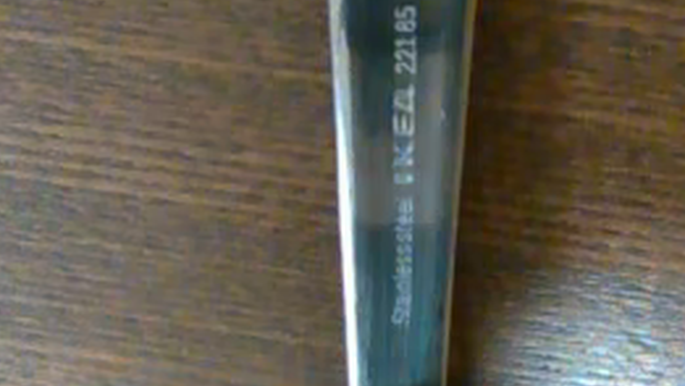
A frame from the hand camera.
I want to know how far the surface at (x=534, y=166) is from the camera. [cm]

9.0 centimeters

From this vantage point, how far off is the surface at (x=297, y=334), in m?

0.097 meters

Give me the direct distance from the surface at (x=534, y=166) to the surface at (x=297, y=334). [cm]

3.2 centimeters

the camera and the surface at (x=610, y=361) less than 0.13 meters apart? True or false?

True

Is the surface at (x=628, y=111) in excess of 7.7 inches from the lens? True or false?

False

